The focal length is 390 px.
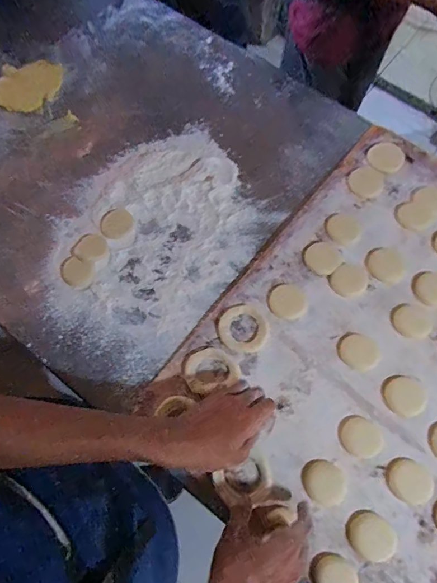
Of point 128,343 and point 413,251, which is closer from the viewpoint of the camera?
point 128,343

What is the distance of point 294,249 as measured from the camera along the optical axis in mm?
595

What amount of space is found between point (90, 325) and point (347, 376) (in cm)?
35.5

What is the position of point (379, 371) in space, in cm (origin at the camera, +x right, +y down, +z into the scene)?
(20.8, 10.7, 53.6)

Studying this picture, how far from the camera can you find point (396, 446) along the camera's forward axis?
1.635ft

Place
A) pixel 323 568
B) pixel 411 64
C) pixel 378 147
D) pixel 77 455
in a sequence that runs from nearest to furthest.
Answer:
pixel 77 455 → pixel 323 568 → pixel 378 147 → pixel 411 64

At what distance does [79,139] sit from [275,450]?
574 millimetres

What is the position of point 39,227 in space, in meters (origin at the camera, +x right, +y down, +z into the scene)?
(-0.283, -0.099, 0.598)

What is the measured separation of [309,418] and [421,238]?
0.318 metres

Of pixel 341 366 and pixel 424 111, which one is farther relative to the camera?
pixel 424 111

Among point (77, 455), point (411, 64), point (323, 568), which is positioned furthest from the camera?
point (411, 64)

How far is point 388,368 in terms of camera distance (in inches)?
21.19

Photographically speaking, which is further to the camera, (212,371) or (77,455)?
(212,371)

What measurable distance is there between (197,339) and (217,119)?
15.27 inches

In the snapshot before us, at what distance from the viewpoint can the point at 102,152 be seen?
25.48 inches

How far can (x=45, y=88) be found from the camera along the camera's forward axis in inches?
26.52

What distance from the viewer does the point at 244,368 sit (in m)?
0.521

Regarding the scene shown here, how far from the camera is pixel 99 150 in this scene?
648mm

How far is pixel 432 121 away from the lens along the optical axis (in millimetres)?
1965

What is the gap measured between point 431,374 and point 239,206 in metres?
0.357

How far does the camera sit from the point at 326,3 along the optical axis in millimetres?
893

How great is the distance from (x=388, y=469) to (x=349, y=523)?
0.080 meters

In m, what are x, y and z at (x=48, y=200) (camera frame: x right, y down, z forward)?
(-0.275, -0.145, 0.614)
